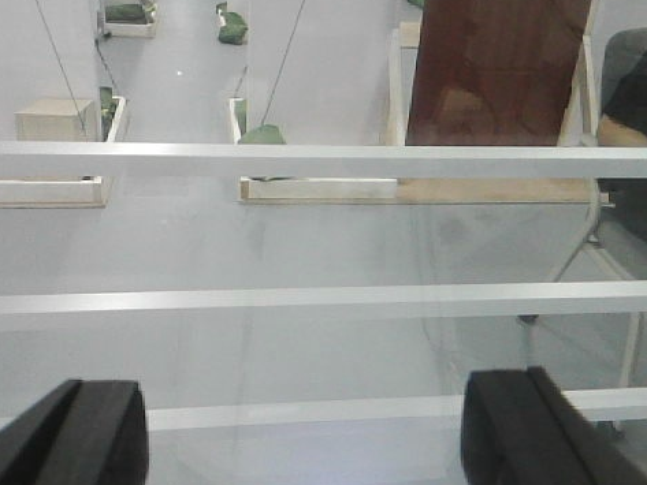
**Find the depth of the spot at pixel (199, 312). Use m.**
0.339 m

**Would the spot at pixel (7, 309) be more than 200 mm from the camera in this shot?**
yes

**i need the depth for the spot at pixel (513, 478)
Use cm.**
9.1 cm

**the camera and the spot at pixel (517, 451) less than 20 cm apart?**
yes

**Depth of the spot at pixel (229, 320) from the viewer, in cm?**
34.0 cm

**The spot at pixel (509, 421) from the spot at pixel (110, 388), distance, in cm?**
6.2 cm

